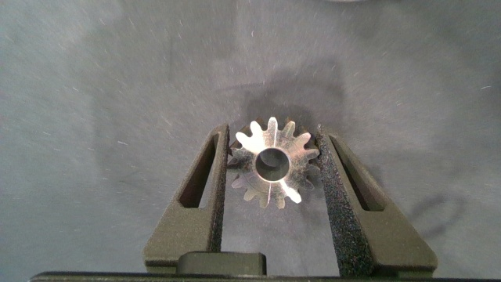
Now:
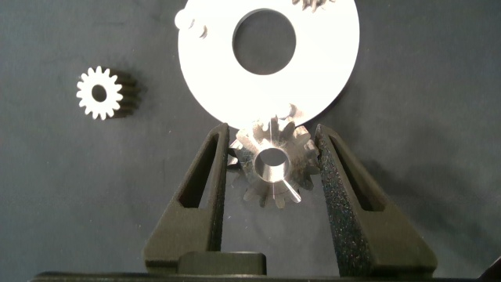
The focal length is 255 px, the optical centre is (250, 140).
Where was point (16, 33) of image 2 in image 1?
out of view
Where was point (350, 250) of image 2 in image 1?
on the gripper
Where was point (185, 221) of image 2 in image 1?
on the gripper
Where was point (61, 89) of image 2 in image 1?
out of view
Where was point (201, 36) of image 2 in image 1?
out of view
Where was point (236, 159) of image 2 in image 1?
moved
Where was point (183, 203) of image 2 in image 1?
on the gripper
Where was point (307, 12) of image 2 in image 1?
out of view
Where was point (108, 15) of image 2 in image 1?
out of view
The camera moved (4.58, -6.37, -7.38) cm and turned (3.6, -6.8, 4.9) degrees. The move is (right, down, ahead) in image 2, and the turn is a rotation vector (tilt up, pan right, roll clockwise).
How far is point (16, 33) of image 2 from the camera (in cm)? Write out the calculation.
Same point in image 1: out of view, so can't triangulate
Depth by eye ≈ 23.5 cm
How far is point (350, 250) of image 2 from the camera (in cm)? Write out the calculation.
Same point in image 1: it moves with the camera, so can't triangulate
Depth by eye ≈ 8.0 cm
